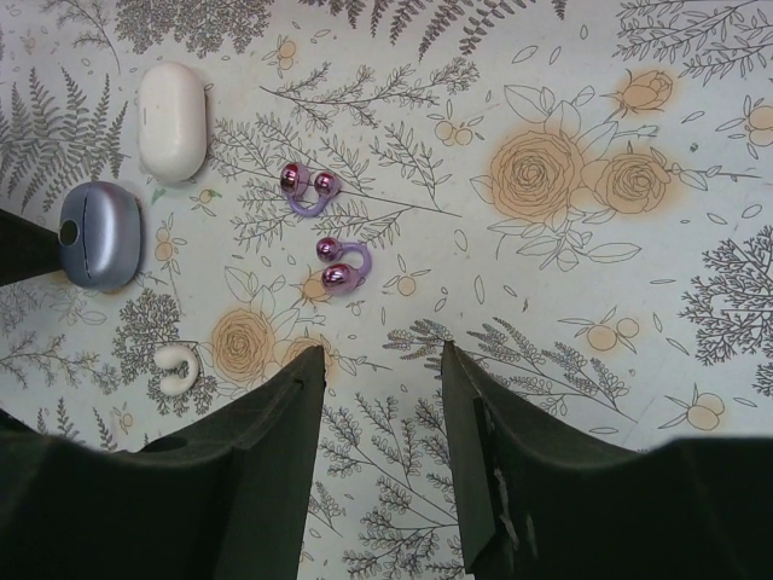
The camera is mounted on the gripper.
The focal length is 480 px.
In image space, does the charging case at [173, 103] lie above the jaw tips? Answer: Yes.
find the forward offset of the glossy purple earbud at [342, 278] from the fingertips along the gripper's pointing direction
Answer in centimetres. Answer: 7 cm in the pointing direction.
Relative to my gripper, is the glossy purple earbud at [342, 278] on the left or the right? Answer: From what I can see, left.
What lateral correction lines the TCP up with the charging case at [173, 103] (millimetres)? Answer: I'd say 115 mm to the left.
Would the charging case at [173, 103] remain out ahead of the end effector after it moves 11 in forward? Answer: No.
